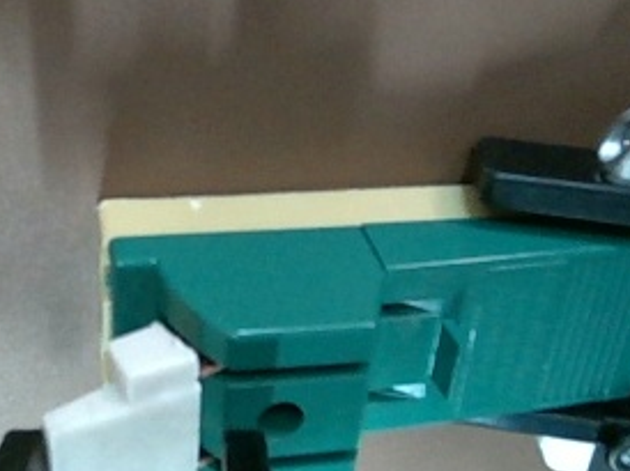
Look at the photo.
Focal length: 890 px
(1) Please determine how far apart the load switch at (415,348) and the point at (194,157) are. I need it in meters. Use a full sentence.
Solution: In the real scene, the load switch at (415,348) and the point at (194,157) are separated by 0.059 m, point to point.
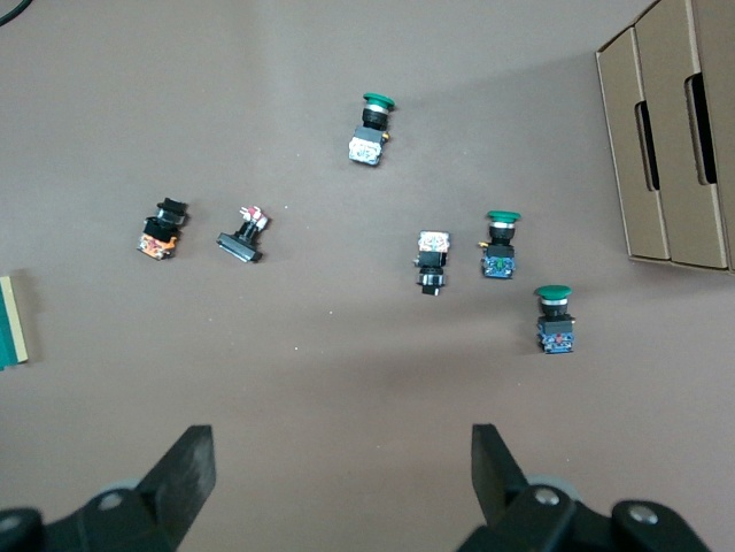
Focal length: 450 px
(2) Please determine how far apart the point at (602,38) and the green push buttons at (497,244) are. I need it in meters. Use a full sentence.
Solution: In the real scene, the point at (602,38) and the green push buttons at (497,244) are separated by 0.262 m, point to point.
